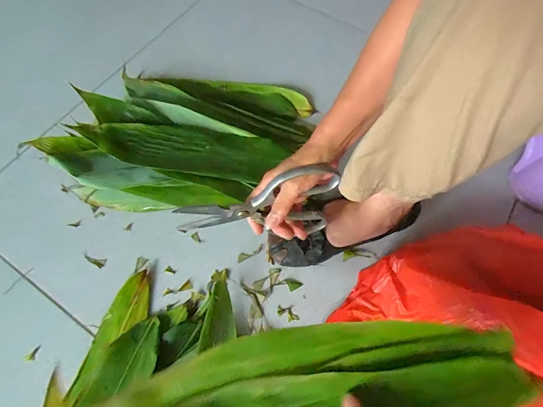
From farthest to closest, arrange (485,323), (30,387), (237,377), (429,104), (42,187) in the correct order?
(42,187)
(30,387)
(485,323)
(237,377)
(429,104)

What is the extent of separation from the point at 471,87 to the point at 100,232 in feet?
1.781

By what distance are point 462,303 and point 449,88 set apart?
292 mm

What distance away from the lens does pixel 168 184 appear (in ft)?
1.601

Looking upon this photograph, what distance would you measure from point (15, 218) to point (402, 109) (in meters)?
0.612

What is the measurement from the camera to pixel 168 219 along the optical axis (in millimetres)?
535

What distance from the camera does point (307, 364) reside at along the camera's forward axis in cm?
26.6

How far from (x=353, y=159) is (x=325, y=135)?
0.260 feet

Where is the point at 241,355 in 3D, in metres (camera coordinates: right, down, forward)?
(-0.025, 0.128, 0.265)

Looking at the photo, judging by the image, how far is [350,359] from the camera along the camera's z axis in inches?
10.61

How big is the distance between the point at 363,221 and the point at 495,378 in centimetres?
21.6

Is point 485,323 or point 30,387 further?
point 30,387

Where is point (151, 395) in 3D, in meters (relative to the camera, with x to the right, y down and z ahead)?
(-0.096, 0.154, 0.253)

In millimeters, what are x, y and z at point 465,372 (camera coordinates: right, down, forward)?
(168, 146, 272)

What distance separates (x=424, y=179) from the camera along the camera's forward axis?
0.309 m

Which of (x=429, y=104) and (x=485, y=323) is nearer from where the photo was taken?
(x=429, y=104)

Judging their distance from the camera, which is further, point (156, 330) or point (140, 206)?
point (140, 206)

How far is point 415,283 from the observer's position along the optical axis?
0.444 m

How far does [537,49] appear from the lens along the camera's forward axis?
15.3 centimetres

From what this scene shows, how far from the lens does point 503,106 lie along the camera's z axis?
0.186 m

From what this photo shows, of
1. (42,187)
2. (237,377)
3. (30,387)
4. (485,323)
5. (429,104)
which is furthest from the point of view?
(42,187)

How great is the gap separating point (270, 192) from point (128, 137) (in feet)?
0.953

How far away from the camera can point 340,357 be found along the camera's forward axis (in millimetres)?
270
